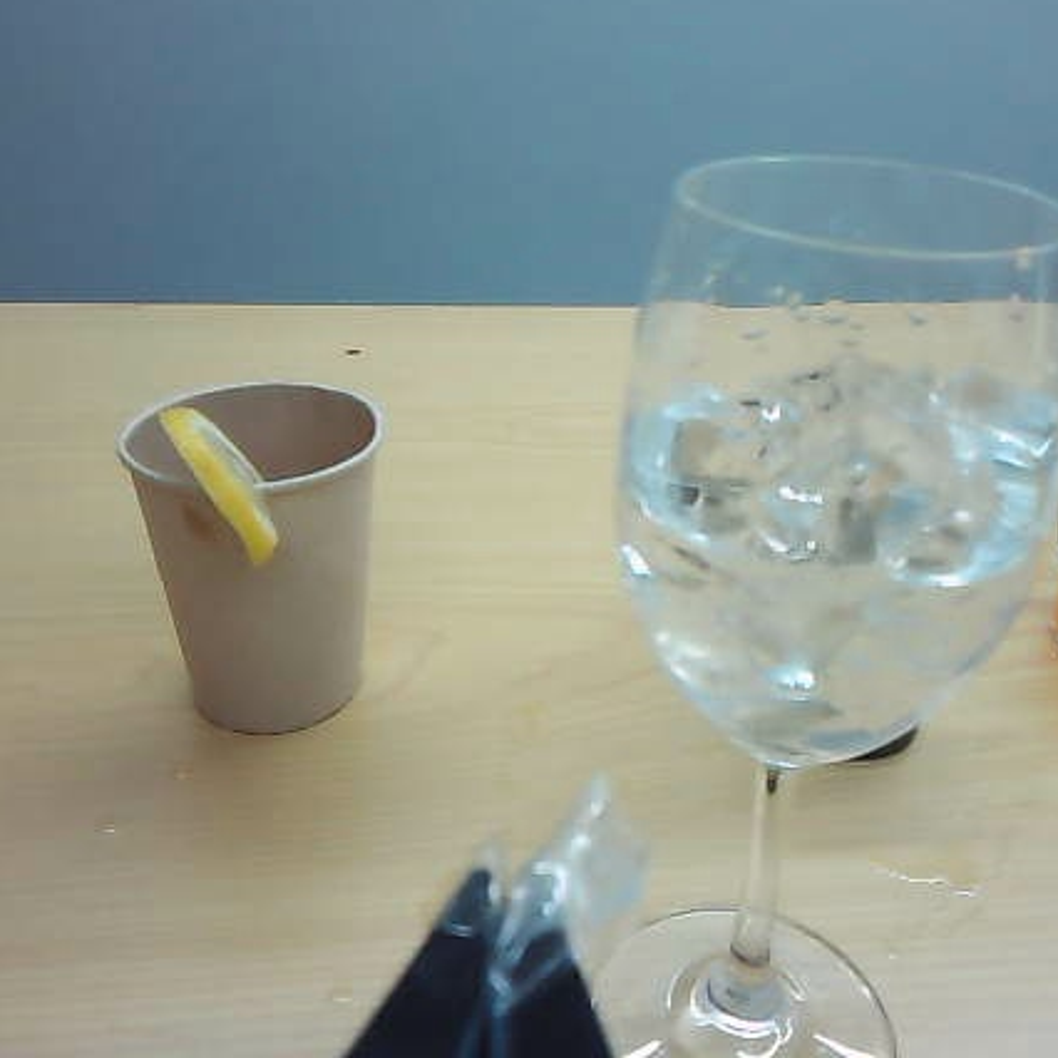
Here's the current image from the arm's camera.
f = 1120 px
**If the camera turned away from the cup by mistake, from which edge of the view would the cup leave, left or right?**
Left

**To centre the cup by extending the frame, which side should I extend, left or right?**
Left

